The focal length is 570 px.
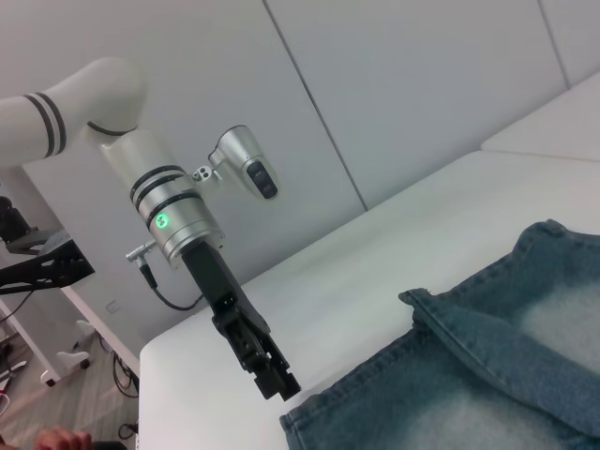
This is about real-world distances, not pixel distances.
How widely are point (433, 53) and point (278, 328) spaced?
48.3 cm

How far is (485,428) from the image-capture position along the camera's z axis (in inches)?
14.75

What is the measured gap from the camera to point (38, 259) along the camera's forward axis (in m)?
1.51

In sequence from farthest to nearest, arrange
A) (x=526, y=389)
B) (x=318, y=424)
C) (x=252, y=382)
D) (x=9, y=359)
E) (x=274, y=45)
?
(x=9, y=359)
(x=274, y=45)
(x=252, y=382)
(x=318, y=424)
(x=526, y=389)

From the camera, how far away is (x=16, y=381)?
314.2 centimetres

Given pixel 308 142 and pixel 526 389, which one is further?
pixel 308 142

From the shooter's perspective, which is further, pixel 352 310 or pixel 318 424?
pixel 352 310

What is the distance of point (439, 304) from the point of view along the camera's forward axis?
47.4cm

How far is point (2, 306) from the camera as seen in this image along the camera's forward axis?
2.77 meters

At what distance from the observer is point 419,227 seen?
0.72 meters

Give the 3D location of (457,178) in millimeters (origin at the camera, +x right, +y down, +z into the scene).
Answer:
(216, -68, 813)

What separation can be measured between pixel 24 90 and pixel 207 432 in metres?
0.48

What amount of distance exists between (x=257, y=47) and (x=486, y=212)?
1.246ft

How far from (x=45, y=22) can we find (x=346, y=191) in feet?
1.51

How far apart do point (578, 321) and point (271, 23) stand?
559 mm

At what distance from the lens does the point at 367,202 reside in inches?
34.88

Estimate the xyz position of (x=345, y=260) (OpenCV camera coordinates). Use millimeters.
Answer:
(52, 45, 743)

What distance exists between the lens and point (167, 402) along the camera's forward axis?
2.051 ft

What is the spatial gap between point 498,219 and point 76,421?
7.080 ft

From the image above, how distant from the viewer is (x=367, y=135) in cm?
86.0

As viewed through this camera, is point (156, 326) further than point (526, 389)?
Yes

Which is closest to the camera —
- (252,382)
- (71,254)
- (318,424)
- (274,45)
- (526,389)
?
(526,389)

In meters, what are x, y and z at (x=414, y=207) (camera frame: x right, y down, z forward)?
(0.152, -0.026, 0.794)
